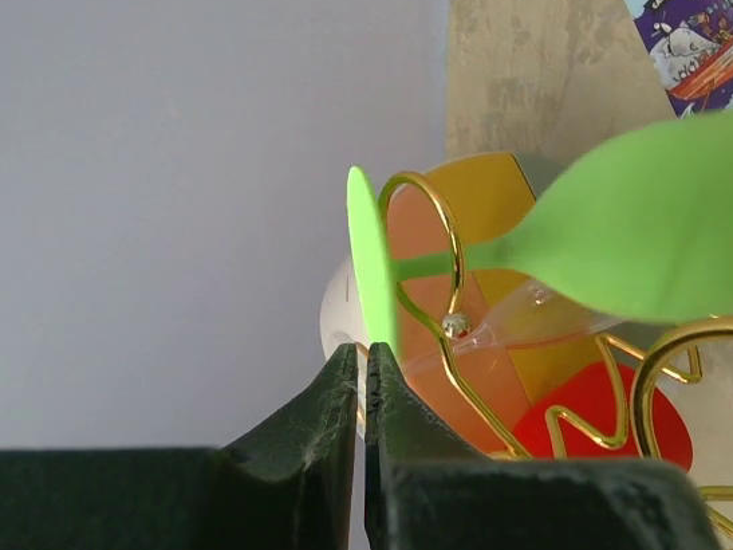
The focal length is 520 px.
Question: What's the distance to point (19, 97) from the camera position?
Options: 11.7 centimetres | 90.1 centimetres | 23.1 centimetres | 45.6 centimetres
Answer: 45.6 centimetres

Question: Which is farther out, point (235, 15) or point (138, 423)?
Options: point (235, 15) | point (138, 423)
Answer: point (138, 423)

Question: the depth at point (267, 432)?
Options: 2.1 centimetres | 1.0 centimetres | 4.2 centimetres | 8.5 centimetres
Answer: 8.5 centimetres

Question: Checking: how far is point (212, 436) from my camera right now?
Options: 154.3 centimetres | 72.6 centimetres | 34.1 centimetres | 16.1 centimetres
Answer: 72.6 centimetres

